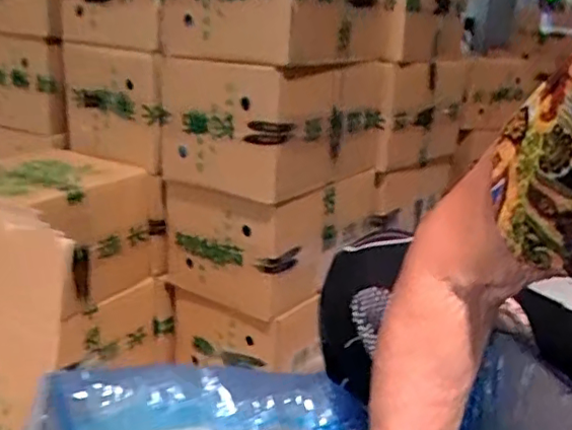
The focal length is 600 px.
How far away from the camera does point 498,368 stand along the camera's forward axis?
16.13 inches

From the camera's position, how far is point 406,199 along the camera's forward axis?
1.141 meters

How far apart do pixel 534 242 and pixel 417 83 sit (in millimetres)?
774

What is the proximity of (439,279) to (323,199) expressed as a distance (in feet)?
1.721

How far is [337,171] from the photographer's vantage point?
92.9cm

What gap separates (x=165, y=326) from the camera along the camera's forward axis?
100.3 centimetres

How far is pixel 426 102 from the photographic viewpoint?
110.5 centimetres

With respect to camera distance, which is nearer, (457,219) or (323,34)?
(457,219)

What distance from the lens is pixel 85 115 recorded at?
3.022 feet

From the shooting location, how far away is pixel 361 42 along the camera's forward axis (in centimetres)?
89.9

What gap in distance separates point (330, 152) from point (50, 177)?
0.403 meters

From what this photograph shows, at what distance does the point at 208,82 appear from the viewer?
0.813 metres

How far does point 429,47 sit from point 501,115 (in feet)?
1.955

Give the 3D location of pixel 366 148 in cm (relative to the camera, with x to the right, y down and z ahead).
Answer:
(13.4, -11.1, 99.7)

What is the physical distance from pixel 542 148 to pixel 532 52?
8.251 ft

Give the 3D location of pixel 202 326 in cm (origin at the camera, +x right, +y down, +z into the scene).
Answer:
(-13.5, 18.0, 96.8)

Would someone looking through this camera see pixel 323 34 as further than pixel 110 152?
No

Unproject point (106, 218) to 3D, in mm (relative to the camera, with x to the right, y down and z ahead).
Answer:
(-260, 5, 868)

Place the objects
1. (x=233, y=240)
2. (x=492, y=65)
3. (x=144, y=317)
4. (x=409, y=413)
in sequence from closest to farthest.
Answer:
(x=409, y=413)
(x=233, y=240)
(x=144, y=317)
(x=492, y=65)

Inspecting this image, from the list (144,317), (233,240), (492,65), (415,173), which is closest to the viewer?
(233,240)

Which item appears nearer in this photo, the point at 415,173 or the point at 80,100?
the point at 80,100

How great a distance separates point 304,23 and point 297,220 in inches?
10.67

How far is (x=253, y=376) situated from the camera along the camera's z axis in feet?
1.393
